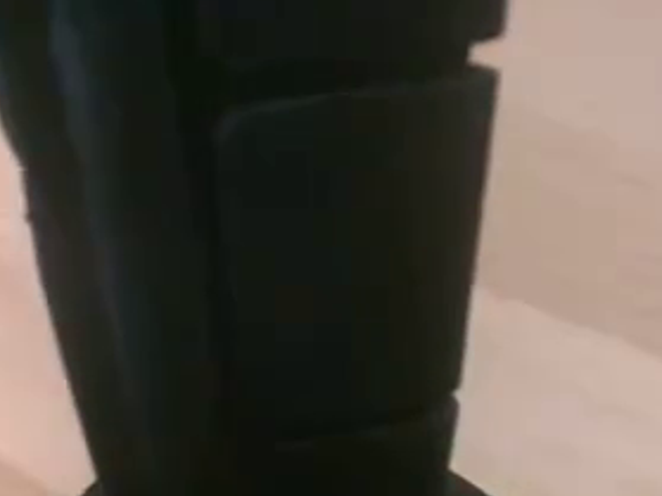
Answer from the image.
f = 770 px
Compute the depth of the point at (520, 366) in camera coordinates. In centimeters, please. 19.7 cm.
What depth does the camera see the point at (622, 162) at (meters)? 0.211 m.
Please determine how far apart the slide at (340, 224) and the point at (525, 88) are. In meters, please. 0.173 m.
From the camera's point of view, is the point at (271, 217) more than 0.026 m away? Yes.
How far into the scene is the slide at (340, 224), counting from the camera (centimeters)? 5.5 cm.
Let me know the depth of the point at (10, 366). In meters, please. 0.199 m.
